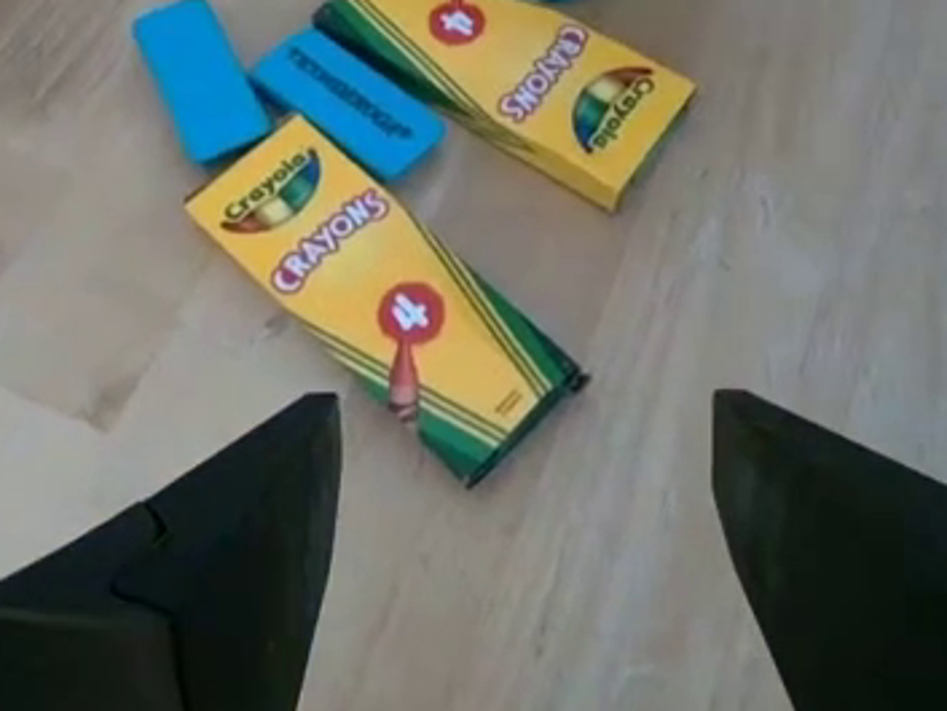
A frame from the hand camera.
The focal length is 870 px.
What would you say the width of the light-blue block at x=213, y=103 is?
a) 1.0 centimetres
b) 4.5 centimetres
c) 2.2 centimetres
c) 2.2 centimetres
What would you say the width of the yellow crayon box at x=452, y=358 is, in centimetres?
3.5 centimetres.
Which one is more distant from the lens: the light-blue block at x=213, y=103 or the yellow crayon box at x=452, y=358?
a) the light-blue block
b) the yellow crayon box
a) the light-blue block
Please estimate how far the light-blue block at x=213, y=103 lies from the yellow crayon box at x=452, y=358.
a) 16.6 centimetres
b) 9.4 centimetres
b) 9.4 centimetres
